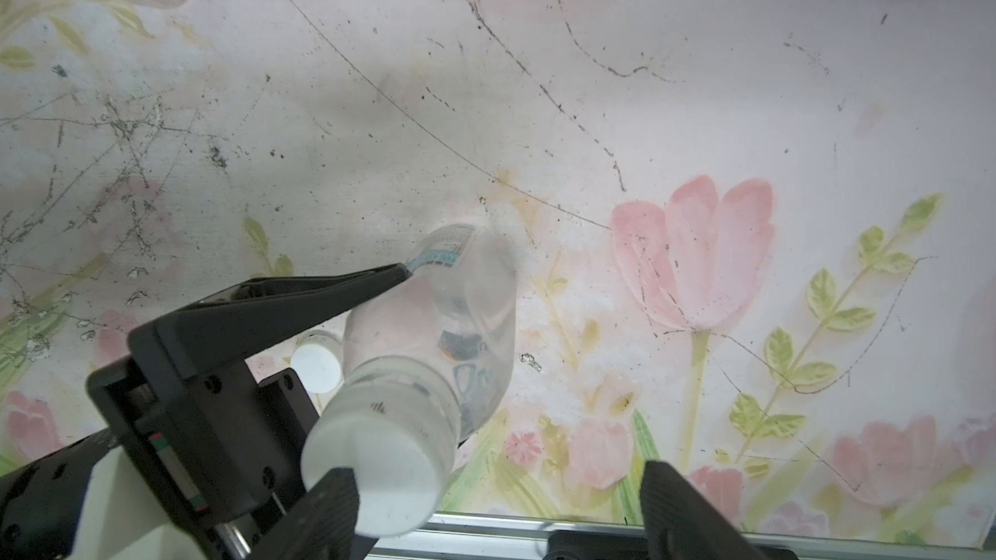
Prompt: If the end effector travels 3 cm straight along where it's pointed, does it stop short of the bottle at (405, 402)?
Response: no

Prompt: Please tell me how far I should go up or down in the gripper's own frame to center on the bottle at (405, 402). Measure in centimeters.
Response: up: 1.2 cm

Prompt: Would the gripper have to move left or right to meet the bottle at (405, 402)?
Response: left

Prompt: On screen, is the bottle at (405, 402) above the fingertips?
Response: yes

